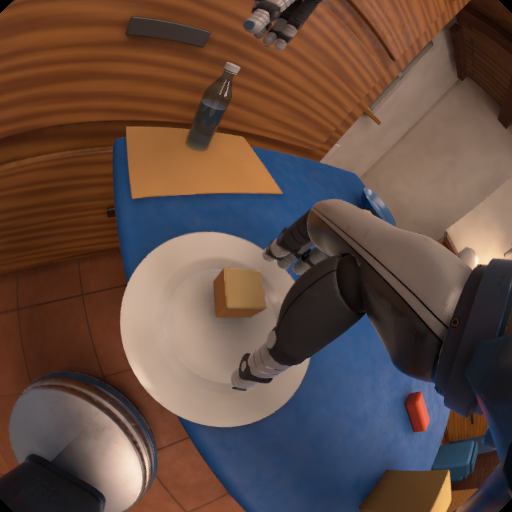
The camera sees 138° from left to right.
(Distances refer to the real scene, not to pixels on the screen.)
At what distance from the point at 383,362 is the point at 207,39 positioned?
885 millimetres

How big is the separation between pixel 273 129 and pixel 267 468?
3.098 ft

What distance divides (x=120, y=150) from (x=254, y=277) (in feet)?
1.25

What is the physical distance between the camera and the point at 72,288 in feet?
2.48

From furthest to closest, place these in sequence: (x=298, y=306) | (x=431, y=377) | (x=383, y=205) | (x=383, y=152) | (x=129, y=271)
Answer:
(x=383, y=152)
(x=383, y=205)
(x=129, y=271)
(x=298, y=306)
(x=431, y=377)

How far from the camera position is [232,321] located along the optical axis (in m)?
0.28

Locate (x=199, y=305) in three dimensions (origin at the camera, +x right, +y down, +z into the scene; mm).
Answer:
(-76, 67, 274)

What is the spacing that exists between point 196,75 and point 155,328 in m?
0.60

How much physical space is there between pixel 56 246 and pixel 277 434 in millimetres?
1043

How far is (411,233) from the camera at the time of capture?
0.08 meters

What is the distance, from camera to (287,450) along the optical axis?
0.21m

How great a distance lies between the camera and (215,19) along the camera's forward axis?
27.0 centimetres

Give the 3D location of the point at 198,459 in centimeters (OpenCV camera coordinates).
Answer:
(-26.6, 94.3, 63.7)

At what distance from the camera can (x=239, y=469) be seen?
0.576 feet

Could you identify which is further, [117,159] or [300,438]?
[117,159]

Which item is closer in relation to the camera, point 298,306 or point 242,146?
point 298,306

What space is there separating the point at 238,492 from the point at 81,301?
1.01m

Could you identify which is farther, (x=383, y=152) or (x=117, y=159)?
(x=383, y=152)

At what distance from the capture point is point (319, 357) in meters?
0.33

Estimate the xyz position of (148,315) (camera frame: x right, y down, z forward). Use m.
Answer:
(-0.127, 0.070, 0.223)

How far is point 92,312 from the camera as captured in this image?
768 mm

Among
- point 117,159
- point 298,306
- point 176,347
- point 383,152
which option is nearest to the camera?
point 298,306

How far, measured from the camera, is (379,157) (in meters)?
2.85
